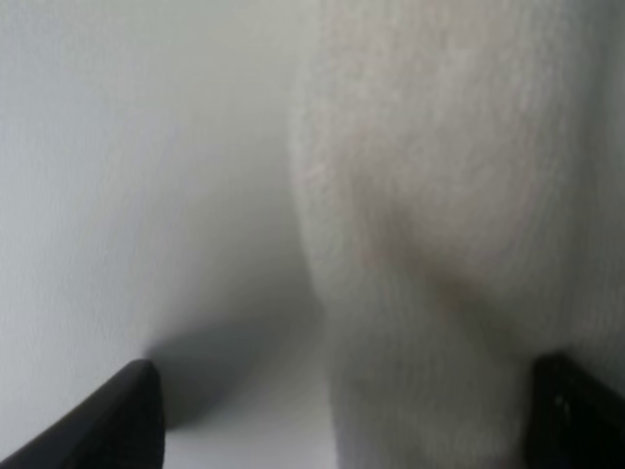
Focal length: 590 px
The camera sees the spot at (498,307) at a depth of 10.8 centimetres.
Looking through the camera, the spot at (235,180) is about 11.0 centimetres away.
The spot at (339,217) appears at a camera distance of 10.7 centimetres.
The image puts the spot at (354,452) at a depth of 12.1 centimetres.
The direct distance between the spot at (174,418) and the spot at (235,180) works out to 5.2 centimetres.
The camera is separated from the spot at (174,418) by 12.3 centimetres.
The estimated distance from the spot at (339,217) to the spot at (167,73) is 3.9 centimetres.
